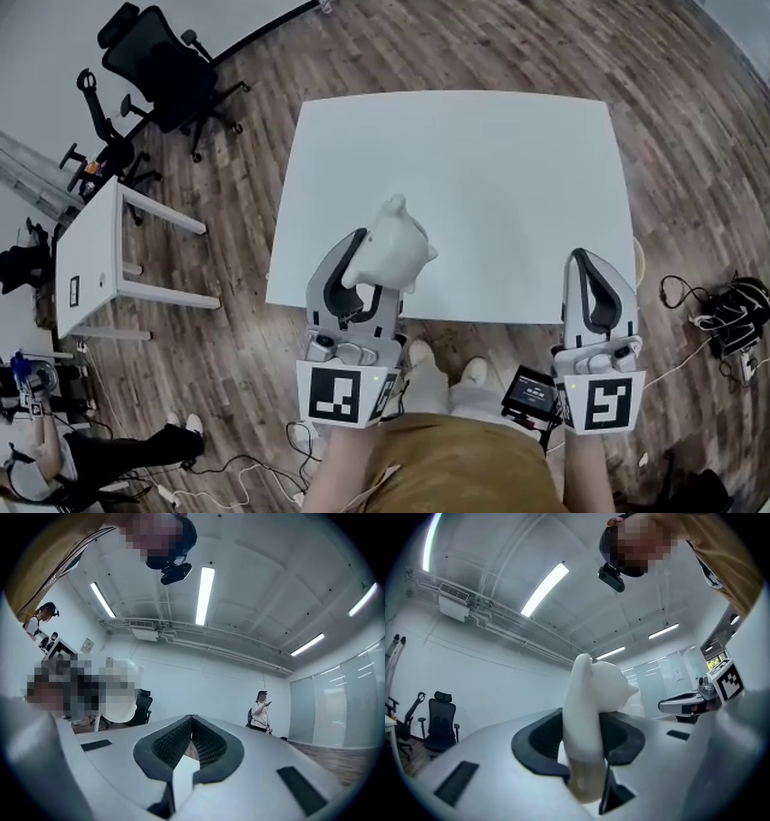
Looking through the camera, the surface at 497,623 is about 1.86 meters away.
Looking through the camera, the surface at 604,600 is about 2.30 meters away.
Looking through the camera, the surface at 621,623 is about 3.15 meters away.
